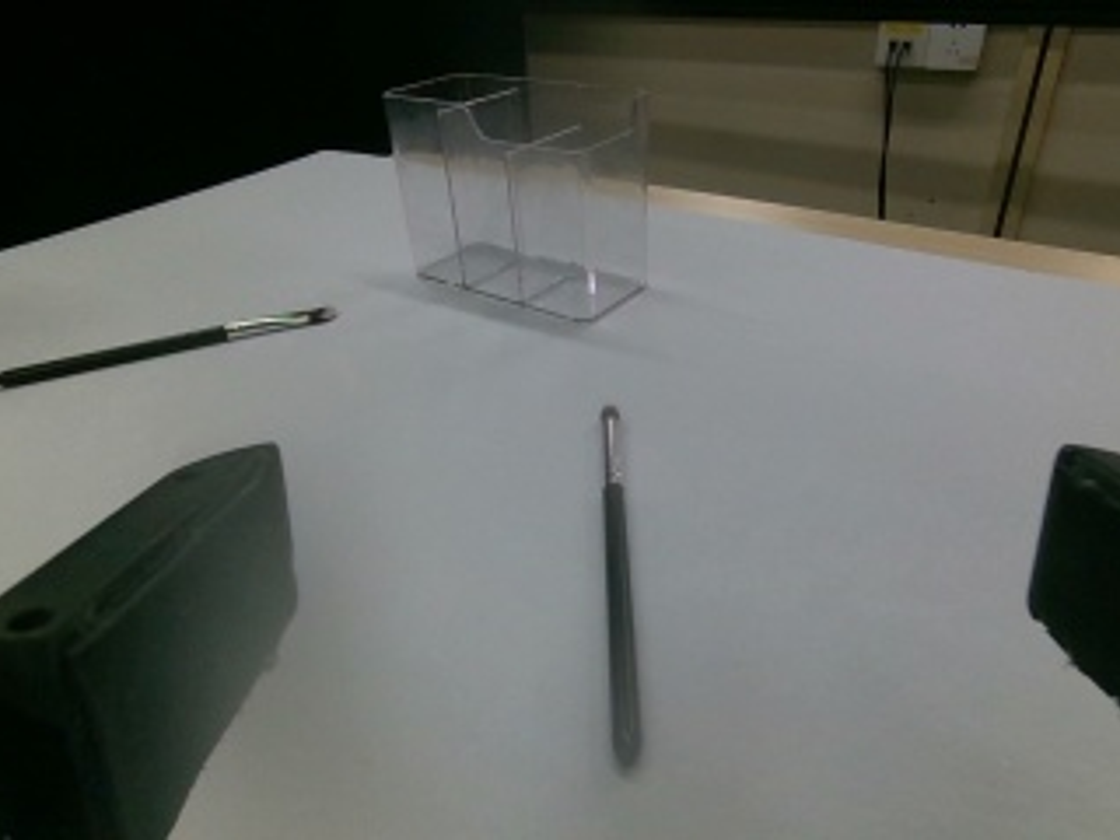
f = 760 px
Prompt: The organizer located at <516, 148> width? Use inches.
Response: 5.1 in

